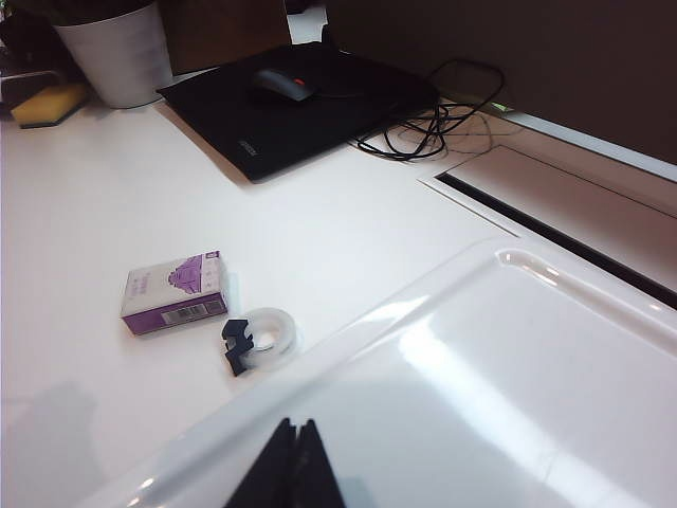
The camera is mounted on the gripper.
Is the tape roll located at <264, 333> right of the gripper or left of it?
left
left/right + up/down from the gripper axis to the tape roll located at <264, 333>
left 5.1 centimeters and down 14.3 centimeters
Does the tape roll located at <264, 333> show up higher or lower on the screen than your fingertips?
higher
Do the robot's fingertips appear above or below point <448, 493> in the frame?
above
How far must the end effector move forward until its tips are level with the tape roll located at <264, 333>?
around 19.4 centimeters
